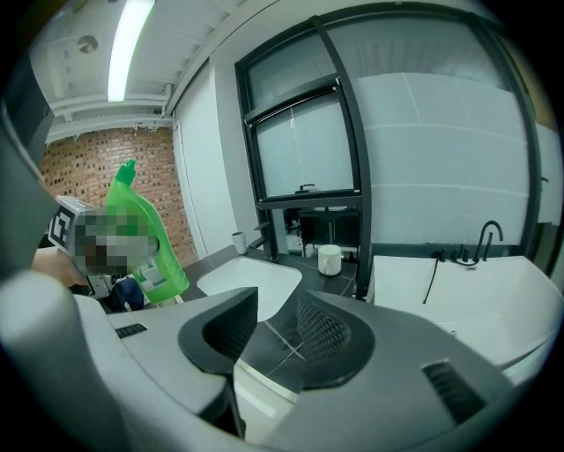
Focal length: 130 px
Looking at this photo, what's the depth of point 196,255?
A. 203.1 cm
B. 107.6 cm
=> A. 203.1 cm
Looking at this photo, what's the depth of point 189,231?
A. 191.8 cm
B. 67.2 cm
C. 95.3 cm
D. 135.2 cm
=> A. 191.8 cm
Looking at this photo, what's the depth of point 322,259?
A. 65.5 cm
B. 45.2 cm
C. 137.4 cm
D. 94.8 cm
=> B. 45.2 cm
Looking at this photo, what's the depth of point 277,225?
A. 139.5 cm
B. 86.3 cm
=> A. 139.5 cm
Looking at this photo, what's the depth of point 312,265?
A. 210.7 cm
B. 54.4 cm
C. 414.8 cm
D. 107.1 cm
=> B. 54.4 cm
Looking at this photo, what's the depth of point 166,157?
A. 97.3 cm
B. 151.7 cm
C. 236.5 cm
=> B. 151.7 cm
